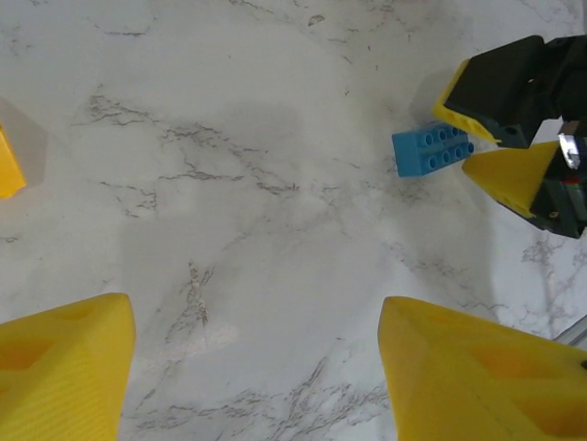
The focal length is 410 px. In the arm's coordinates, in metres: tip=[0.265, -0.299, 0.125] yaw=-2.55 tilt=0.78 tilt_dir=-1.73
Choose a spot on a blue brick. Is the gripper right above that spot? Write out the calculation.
Blue brick: pixel (429, 150)
Where the gripper would land: (122, 257)
Error right in the image ~ 0.204 m
Error up in the image ~ 0.062 m
Image right, in the arm's axes = (cos(yaw), sin(yaw)) = (cos(-2.55), sin(-2.55)) = (-0.830, -0.558)
Image up, in the arm's axes = (-sin(yaw), cos(yaw)) = (0.558, -0.830)
Move = error right * image right + error up * image up = 0.204 * (-0.830, -0.558) + 0.062 * (0.558, -0.830) = (-0.135, -0.165) m
Target = tip + move = (0.265, -0.299) + (-0.135, -0.165) = (0.130, -0.464) m
Distance to move = sqrt((-0.135)**2 + (-0.165)**2) = 0.213 m
Lined up (within 0.02 m)? 0.213 >= 0.02, so no
